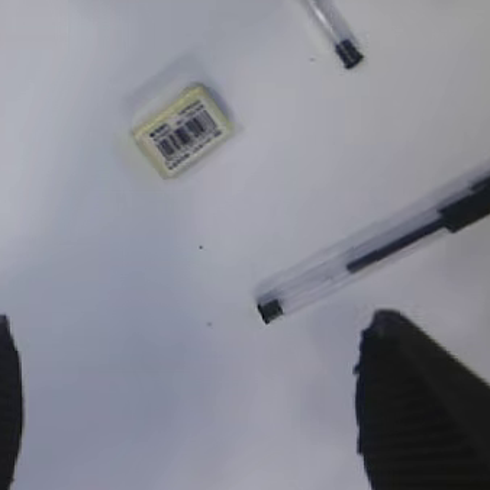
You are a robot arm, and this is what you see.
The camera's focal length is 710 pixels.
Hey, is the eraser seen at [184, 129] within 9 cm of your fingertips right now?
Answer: No
